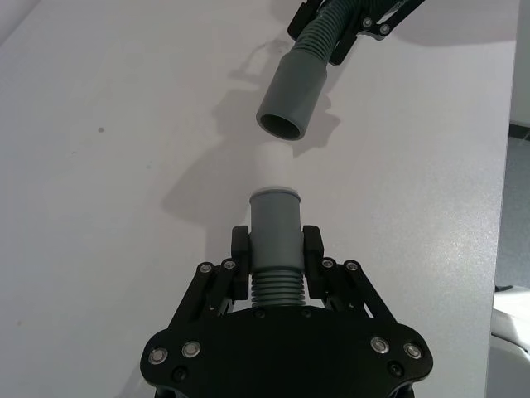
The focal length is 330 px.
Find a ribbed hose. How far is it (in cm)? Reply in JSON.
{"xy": [275, 286], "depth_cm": 14.4}
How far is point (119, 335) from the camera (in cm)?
19.9
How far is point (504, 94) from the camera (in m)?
0.29
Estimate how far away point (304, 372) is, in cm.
9.2
